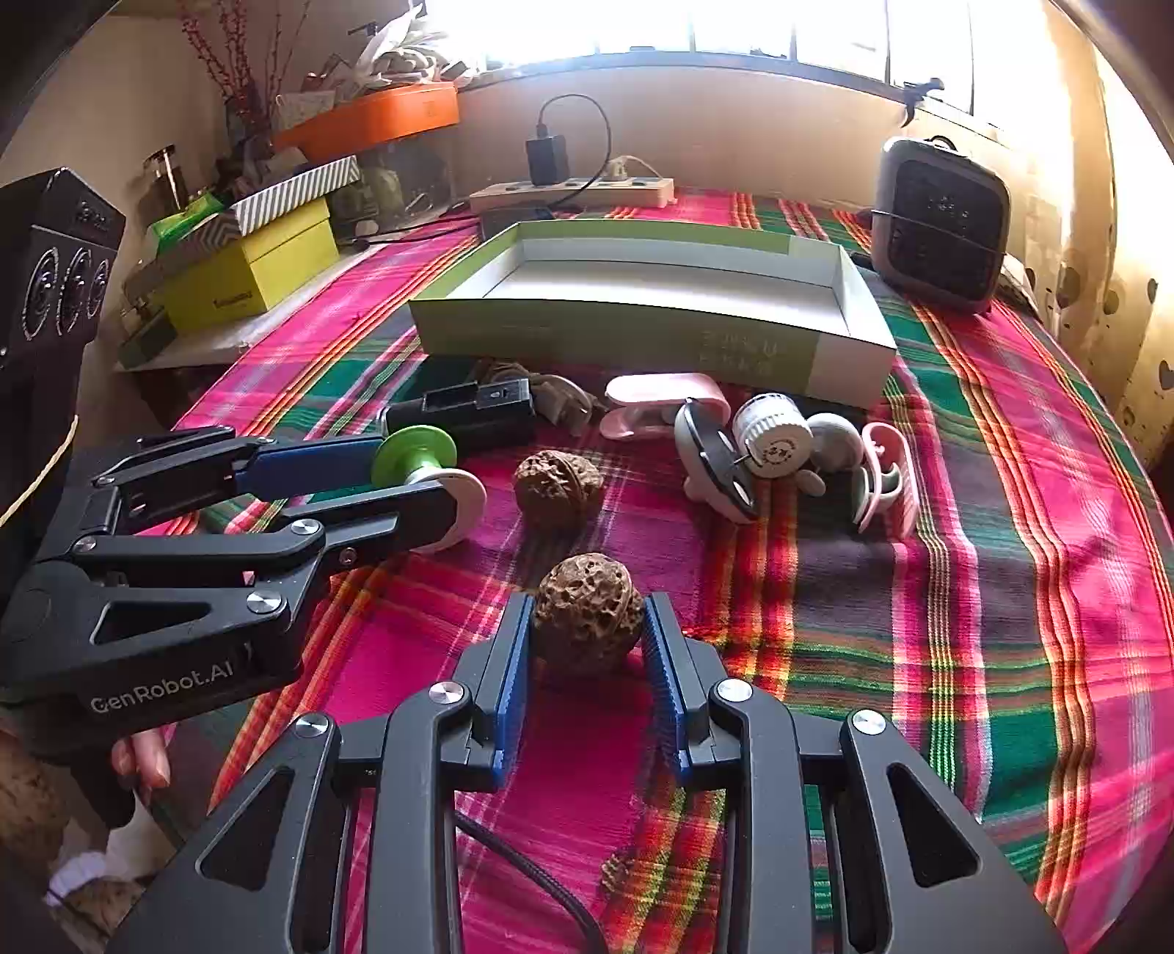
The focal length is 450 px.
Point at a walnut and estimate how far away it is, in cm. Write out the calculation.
Location: (585, 613)
Opposite edges: (588, 552), (588, 674)
Span in the image = 674 - 552 = 122 px
Actual span ≈ 3.1 cm
Depth = focal length × actual span / span in the image = 450 × 3.1 / 122 = 11.4 cm
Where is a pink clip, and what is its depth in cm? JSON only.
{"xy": [661, 404], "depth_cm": 16.1}
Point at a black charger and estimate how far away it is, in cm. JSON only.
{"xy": [547, 158], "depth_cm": 44.2}
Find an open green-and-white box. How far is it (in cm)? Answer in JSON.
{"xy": [624, 331], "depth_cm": 19.4}
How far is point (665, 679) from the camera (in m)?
0.09
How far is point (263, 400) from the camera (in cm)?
24.4
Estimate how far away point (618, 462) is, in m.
0.17
